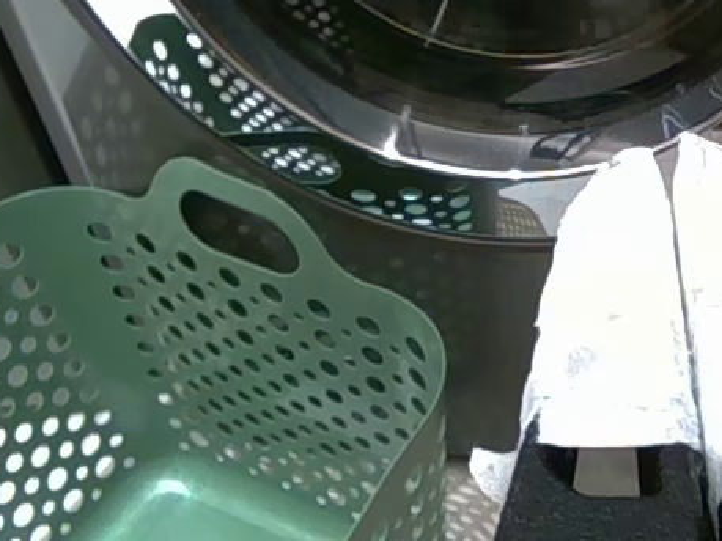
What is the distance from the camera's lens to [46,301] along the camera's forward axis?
2.790 feet

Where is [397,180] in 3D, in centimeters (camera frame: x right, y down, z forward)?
(2.5, -6.1, 69.8)

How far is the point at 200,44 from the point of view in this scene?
0.656 metres

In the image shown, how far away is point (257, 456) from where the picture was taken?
92.1 cm

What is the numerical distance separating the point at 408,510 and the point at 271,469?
0.298m

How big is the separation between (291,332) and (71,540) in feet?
1.001

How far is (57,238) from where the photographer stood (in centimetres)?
82.3

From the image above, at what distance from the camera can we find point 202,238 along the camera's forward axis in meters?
0.773

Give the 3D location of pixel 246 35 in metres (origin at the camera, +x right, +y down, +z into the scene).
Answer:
(-0.068, -0.144, 0.647)

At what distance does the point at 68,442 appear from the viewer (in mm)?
912

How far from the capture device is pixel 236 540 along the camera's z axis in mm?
924

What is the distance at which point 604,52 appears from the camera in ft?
1.970

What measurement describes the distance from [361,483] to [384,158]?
0.999 ft

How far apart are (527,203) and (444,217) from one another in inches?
2.49

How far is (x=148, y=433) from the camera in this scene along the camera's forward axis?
958 mm

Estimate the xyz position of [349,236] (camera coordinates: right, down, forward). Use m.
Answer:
(-0.007, -0.025, 0.759)

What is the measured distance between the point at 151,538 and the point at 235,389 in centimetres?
16.9

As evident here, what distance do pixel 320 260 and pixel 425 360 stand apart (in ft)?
0.318
